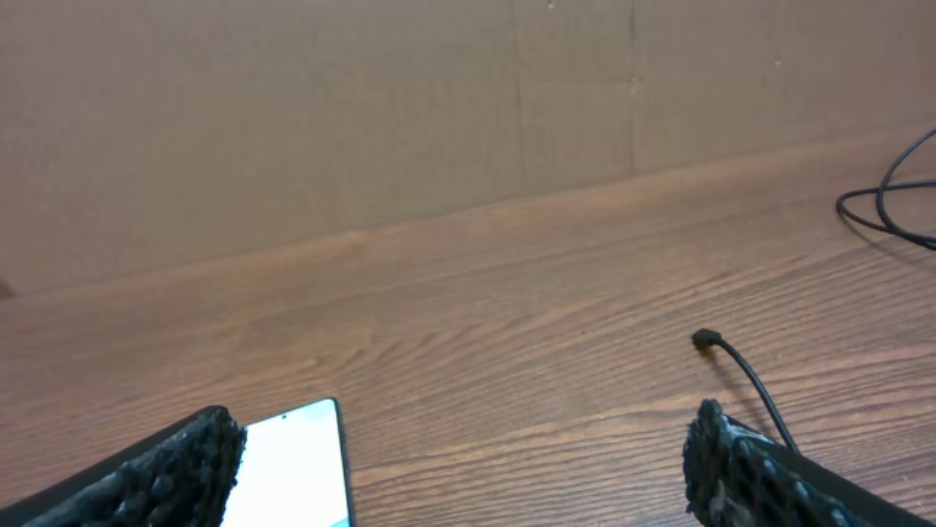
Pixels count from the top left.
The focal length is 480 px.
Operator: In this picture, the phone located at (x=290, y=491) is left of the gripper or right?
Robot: left
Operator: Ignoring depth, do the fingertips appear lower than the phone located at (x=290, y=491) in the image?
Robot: no
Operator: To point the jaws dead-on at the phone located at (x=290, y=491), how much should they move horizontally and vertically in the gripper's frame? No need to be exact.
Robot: left: 10 centimetres; down: 17 centimetres
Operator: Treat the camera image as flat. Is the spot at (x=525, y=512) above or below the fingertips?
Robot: below
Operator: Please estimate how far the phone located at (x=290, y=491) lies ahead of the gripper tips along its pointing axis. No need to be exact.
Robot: approx. 12 centimetres
